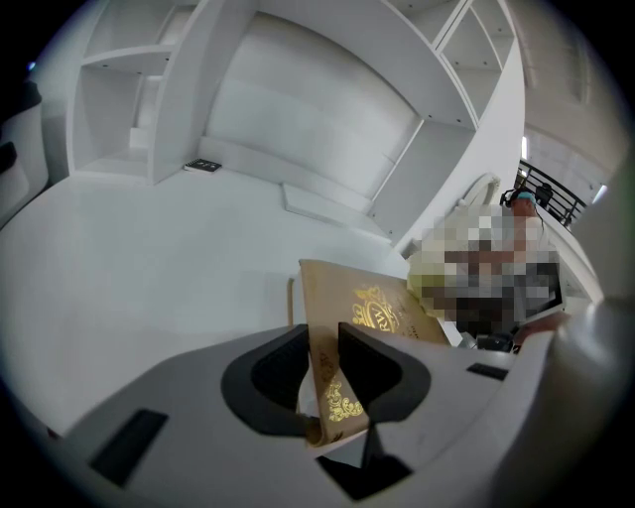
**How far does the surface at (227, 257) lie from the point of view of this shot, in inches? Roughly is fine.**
7 in

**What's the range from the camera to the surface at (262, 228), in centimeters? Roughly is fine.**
25 cm

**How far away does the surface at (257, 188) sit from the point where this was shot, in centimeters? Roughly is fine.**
37 cm

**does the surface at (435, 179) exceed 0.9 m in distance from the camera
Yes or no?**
No

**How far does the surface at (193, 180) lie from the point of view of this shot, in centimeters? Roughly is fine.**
26 cm

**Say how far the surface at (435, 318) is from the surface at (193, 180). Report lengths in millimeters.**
519 mm

